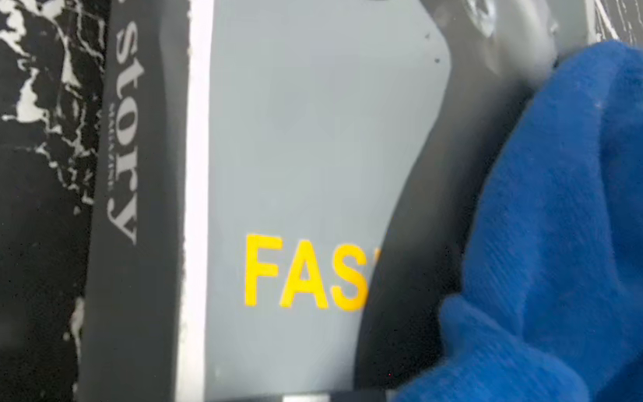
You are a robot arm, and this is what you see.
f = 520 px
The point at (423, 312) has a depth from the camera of 13.0 cm.
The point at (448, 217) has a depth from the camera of 14.0 cm.
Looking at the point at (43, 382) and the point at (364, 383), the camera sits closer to the point at (43, 382).
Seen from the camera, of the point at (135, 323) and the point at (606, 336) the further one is the point at (606, 336).
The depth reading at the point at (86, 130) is 10.5 cm.
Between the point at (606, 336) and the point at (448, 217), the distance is 3.8 cm.
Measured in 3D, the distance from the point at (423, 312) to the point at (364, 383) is 2.3 cm.
